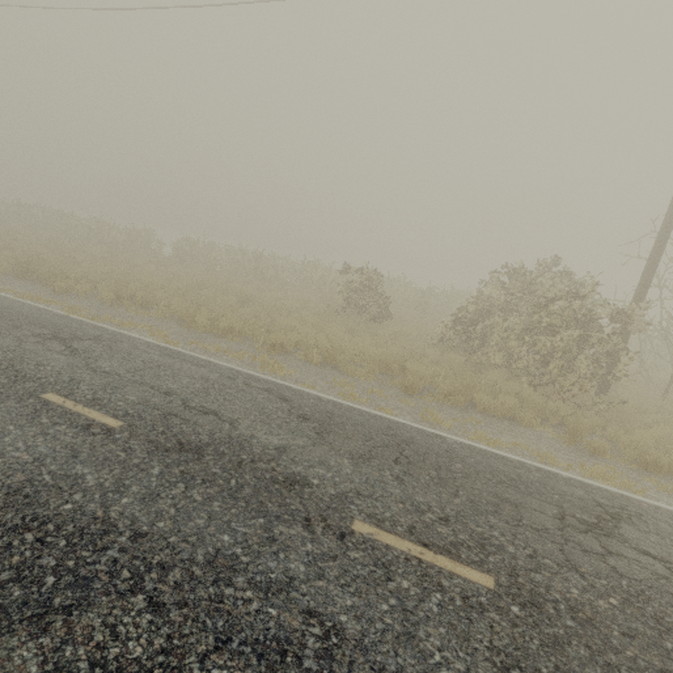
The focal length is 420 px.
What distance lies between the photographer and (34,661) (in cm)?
259

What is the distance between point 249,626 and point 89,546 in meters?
1.67

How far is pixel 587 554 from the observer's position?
500 cm

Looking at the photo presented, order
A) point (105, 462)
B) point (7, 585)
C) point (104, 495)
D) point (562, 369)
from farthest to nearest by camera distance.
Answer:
point (562, 369), point (105, 462), point (104, 495), point (7, 585)

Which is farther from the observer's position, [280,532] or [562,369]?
[562,369]

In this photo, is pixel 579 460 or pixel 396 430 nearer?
pixel 396 430

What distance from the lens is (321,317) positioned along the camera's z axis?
605 inches

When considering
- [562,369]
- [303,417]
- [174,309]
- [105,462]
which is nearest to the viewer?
[105,462]

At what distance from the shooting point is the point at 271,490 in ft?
16.0

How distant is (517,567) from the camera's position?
4500 mm

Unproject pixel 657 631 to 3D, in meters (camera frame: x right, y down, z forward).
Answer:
(3.04, 2.82, 4.04)

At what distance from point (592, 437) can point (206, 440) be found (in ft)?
28.0

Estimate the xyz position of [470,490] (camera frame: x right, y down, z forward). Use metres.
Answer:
(1.87, 2.18, 5.90)

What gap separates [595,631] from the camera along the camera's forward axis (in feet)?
12.7

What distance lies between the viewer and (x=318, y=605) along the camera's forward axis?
137 inches

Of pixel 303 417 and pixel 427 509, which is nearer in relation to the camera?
pixel 427 509

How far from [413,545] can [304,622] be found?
1.61 meters

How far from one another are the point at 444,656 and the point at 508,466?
4.20 metres

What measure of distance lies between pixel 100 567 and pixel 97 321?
8810 mm

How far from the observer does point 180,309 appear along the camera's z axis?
12804 millimetres

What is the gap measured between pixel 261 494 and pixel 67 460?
2336 millimetres
